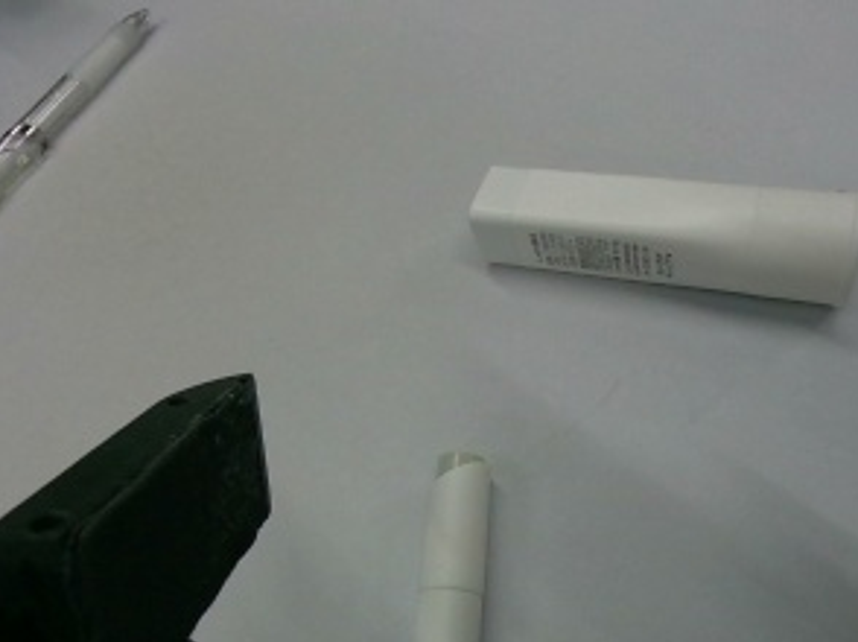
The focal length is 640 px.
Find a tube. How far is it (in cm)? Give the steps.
Location: (669, 231)
Edge pixels: (661, 283), (670, 179)
Apparent span = √((670 − 661)² + (283 − 179)²) = 104 px
Physical span ≈ 2.4 cm
Depth = focal length × physical span / apparent span = 640 × 2.4 / 104 = 14.8 cm
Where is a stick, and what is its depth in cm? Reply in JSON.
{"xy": [459, 582], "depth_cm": 12.1}
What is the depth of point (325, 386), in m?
0.162
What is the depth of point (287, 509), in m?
0.145
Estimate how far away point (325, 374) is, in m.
0.164
